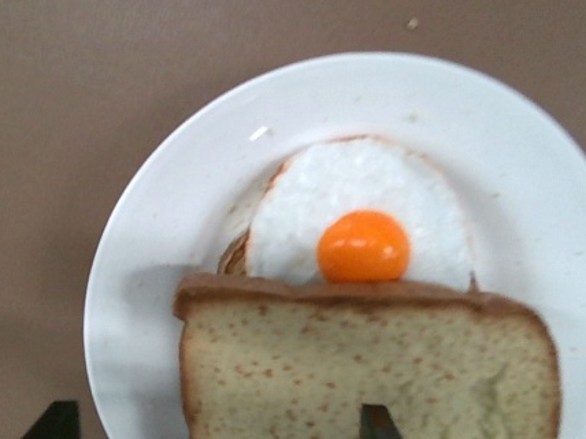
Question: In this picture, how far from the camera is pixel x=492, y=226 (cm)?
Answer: 23.6 cm

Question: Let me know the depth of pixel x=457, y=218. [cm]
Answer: 22.2 cm

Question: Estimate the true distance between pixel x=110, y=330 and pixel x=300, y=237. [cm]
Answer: 8.5 cm

